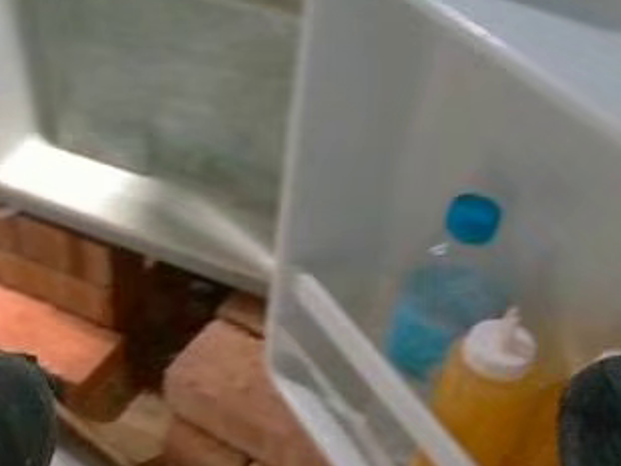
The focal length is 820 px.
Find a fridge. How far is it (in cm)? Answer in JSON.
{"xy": [541, 11], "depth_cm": 39.1}
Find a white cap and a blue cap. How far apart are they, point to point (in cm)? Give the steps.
White cap: pixel (497, 346), depth ≈ 46.8 cm
Blue cap: pixel (475, 215), depth ≈ 46.1 cm
Gap in the image plane ≈ 7.5 cm
Depth gap = 46.8 - 46.1 = 0.7 cm
Distance = √(gap in the image plane² + depth gap²) = √(7.5² + 0.7²) = 7.5 cm
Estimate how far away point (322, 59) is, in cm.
47.2
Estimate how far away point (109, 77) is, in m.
0.85
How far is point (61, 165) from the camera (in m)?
0.93
